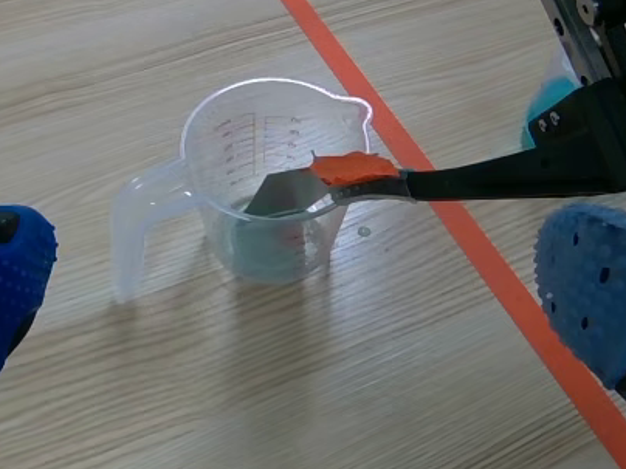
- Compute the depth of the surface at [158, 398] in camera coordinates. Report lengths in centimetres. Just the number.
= 31.3
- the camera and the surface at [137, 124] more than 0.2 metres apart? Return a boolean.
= true
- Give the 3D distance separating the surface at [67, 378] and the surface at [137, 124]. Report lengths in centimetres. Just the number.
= 17.9
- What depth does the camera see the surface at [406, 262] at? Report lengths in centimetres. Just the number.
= 37.2
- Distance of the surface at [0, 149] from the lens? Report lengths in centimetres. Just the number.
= 38.3
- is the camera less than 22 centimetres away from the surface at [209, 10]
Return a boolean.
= false
